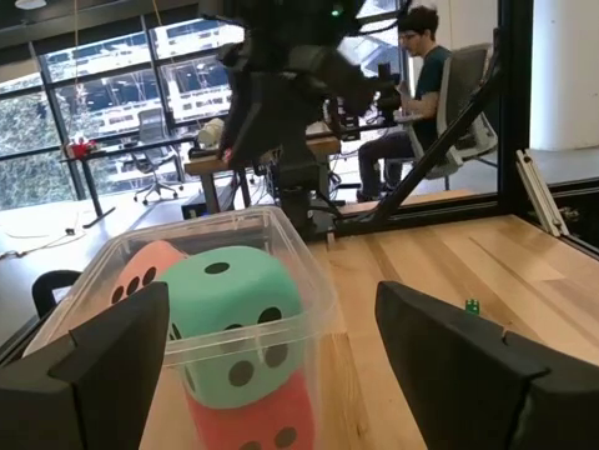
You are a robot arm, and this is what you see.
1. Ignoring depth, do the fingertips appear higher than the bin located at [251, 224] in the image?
no
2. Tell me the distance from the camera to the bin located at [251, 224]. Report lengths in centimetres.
about 44.2 centimetres
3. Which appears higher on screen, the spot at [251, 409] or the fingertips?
the fingertips
